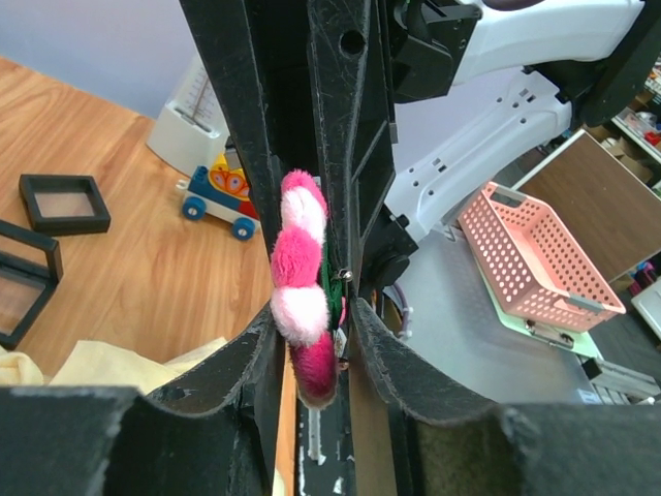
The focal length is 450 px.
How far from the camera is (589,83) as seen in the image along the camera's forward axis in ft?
1.32

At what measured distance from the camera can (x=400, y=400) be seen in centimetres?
6.8

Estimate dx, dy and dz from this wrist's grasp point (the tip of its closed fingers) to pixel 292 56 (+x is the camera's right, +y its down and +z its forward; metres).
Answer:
(-0.009, -0.089, 0.013)

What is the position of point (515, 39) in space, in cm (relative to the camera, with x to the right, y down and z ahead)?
(13.4, -15.1, 32.5)

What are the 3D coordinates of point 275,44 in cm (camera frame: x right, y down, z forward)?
(-2.0, -7.2, 15.9)

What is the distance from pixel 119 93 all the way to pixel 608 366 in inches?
35.21

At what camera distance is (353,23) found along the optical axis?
0.14 meters

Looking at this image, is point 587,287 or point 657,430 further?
point 587,287

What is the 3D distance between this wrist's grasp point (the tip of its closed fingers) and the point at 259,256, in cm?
41.2

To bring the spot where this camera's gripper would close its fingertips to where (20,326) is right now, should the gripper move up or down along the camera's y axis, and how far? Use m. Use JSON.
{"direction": "down", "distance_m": 0.043}

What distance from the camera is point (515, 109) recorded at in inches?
16.88

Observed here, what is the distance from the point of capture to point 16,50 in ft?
2.08

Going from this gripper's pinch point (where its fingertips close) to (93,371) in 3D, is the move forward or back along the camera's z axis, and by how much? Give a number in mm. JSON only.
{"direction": "forward", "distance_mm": 145}

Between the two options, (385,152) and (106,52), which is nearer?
(385,152)

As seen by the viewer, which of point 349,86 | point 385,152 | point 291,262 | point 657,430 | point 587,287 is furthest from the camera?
point 587,287

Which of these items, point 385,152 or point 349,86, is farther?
point 385,152

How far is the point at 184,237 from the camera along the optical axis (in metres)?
0.51

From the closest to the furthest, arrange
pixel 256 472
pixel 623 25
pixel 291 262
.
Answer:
pixel 256 472, pixel 291 262, pixel 623 25

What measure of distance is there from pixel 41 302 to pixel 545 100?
0.48 m

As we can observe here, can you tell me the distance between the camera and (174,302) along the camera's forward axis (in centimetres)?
44.3

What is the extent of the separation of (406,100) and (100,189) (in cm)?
37.8

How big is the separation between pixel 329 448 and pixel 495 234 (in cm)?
51.3

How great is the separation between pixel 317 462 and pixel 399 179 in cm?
28.3

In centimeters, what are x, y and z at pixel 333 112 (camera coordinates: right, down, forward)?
(0.1, -4.3, 14.2)

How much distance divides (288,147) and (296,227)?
65 millimetres

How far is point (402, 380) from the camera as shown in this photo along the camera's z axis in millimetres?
81

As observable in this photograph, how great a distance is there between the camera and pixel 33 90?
0.56 metres
